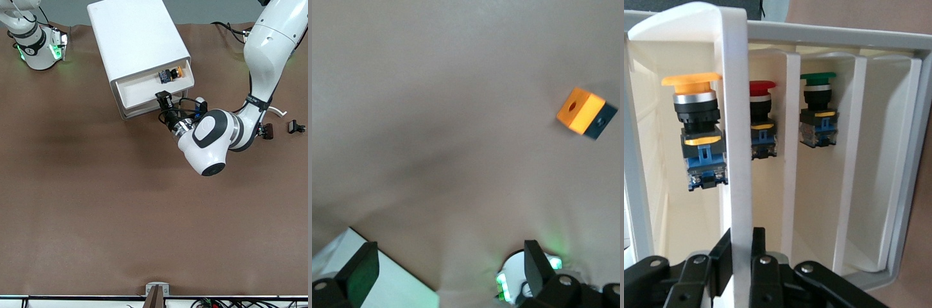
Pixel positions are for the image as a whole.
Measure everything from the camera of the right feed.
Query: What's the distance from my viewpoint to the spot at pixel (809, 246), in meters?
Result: About 0.349 m from the camera.
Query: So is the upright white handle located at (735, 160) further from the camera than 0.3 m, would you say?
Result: No
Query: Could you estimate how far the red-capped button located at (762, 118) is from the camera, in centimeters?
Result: Looks like 25.1 cm.
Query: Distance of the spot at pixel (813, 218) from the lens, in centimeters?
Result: Maybe 33.3 cm.
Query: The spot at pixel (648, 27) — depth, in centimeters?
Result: About 13.5 cm from the camera.
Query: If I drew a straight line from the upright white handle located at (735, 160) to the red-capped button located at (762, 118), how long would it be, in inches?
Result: approx 5.2 in
